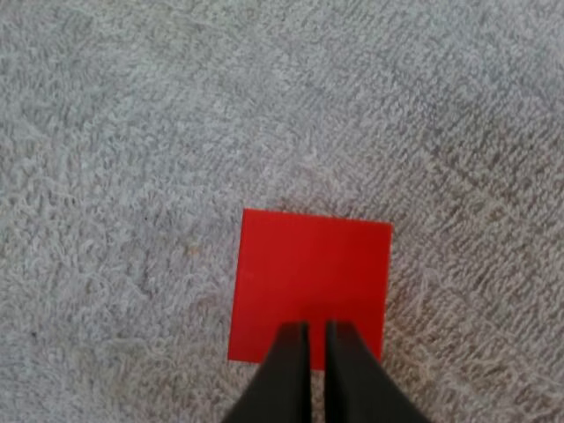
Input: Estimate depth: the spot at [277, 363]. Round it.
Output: 0.09 meters
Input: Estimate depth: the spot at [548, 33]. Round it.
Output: 0.18 meters
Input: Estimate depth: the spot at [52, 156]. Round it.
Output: 0.18 meters
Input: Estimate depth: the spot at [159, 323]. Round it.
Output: 0.18 meters
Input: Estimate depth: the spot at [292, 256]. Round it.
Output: 0.14 meters
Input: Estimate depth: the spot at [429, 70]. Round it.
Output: 0.18 meters
